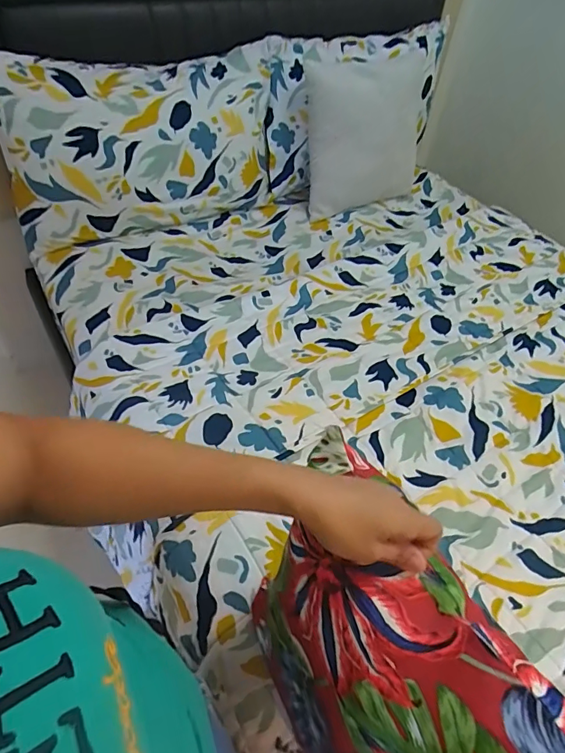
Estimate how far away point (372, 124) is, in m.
1.195
